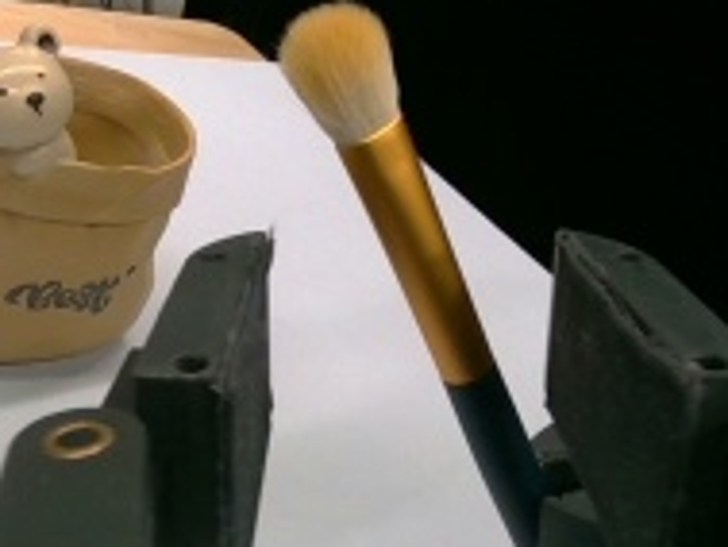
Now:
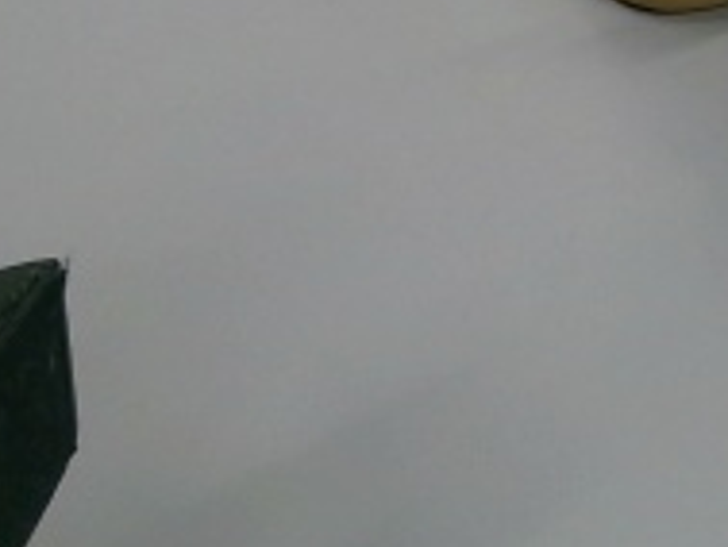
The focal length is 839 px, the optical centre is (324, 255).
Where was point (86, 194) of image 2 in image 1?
out of view
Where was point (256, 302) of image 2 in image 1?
out of view
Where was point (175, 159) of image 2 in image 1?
out of view
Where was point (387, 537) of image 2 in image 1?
out of view
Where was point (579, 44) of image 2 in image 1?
out of view
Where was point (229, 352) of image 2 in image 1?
out of view
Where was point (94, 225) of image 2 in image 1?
out of view
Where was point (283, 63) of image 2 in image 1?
out of view
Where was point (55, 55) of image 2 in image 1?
out of view
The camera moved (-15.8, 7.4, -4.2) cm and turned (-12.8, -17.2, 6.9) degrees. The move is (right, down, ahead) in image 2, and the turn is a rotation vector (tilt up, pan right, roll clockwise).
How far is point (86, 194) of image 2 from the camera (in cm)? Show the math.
In image 1: out of view, so can't triangulate
Depth by eye ≈ 22.5 cm
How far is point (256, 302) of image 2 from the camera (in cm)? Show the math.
In image 1: out of view, so can't triangulate
Depth by eye ≈ 20.7 cm
